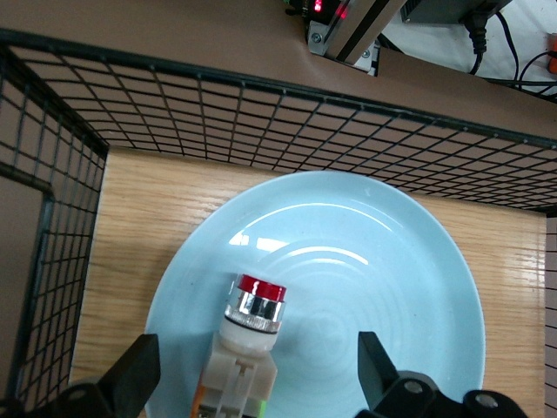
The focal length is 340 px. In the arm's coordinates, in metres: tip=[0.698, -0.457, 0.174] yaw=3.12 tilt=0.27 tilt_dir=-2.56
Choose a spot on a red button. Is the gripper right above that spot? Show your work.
Red button: at (247, 334)
Where the gripper would land: (260, 340)
Offset right in the image ≈ -0.007 m
Offset up in the image ≈ 0.005 m
Image right, in the arm's axes = (cos(yaw), sin(yaw)) = (cos(3.12), sin(3.12)) = (-1.000, 0.022)
Image up, in the arm's axes = (-sin(yaw), cos(yaw)) = (-0.022, -1.000)
Move = offset right * image right + offset up * image up = -0.007 * (-1.000, 0.022) + 0.005 * (-0.022, -1.000) = (0.007, -0.005) m
Goal = tip + move = (0.698, -0.457) + (0.007, -0.005) = (0.705, -0.462) m
Distance to move = sqrt(0.007^2 + (-0.005)^2) = 0.009 m
Lined up (within 0.02 m)? 0.009 < 0.02, so yes
